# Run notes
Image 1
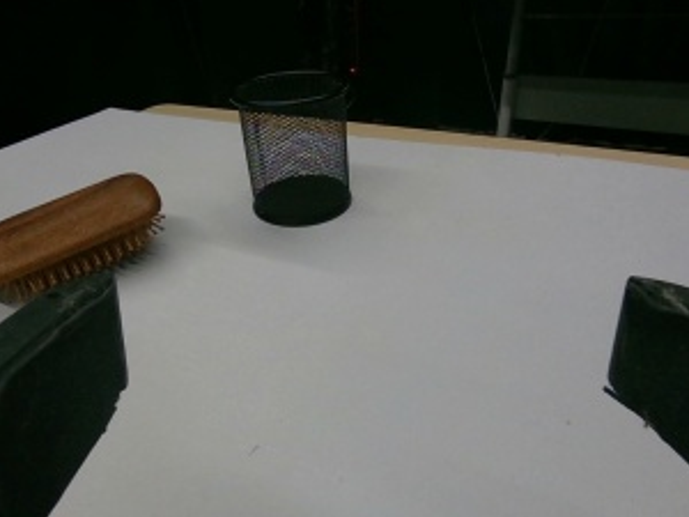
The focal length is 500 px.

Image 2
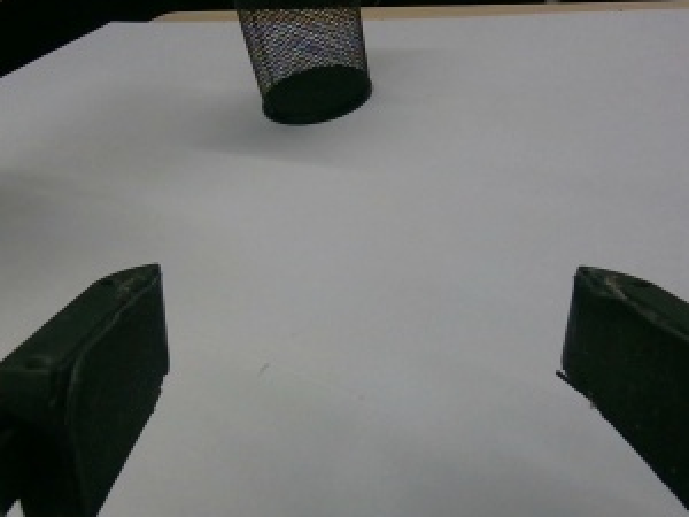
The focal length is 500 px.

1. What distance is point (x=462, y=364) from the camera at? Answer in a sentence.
It's 187 millimeters away.
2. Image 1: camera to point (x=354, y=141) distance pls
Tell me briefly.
536 millimeters.
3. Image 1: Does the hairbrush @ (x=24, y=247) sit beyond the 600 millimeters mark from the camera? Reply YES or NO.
NO
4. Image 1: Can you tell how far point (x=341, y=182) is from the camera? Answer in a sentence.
The depth is 390 millimeters.
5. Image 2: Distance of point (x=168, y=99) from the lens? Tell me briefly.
Close to 421 millimeters.
